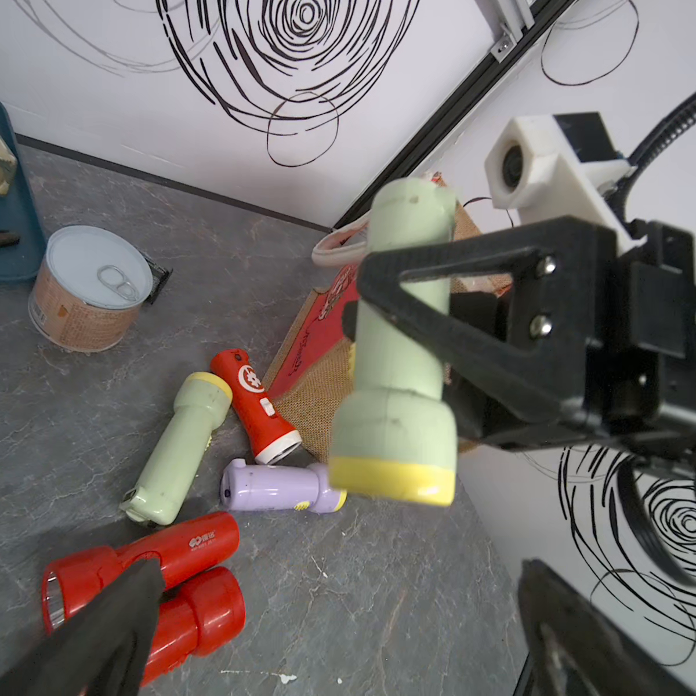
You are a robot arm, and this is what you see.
<question>Starting above the lilac flashlight @ (256, 486), does the gripper need to move right in the image to reach the white lid @ (97, 267)?</question>
<answer>no</answer>
<question>Sweeping your eyes across this photo in one direction, from which side, right or left, should you start so that the white lid @ (97, 267) is seen before the lilac flashlight @ (256, 486)?</question>
<answer>left</answer>
